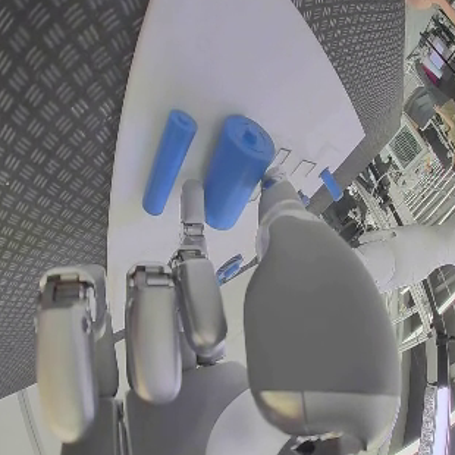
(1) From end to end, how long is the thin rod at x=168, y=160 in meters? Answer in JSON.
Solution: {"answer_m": 0.050}
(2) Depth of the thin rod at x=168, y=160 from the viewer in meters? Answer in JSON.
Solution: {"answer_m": 0.089}
